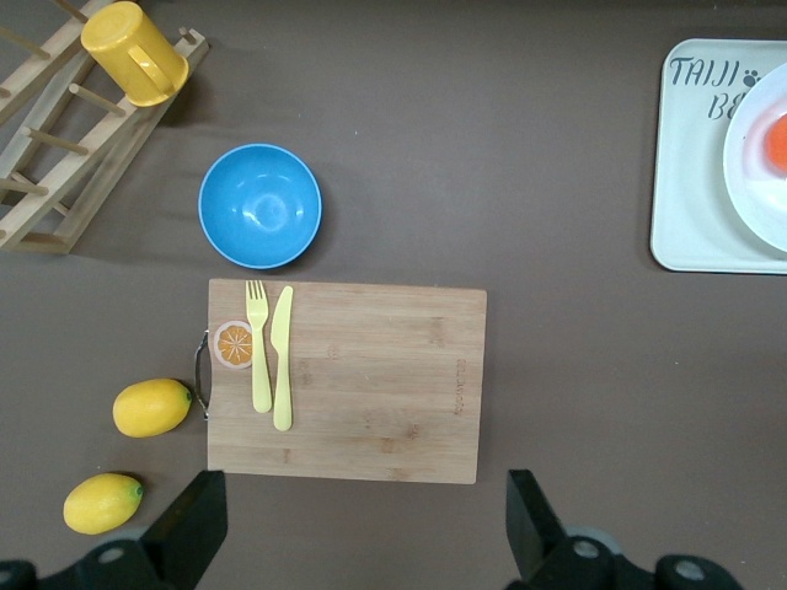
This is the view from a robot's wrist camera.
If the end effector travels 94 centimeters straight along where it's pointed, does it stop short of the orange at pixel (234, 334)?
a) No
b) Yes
a) No
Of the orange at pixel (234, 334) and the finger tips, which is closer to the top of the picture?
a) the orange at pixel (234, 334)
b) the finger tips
a) the orange at pixel (234, 334)
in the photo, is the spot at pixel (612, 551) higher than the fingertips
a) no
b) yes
a) no
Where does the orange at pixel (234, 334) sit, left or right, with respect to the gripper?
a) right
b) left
b) left
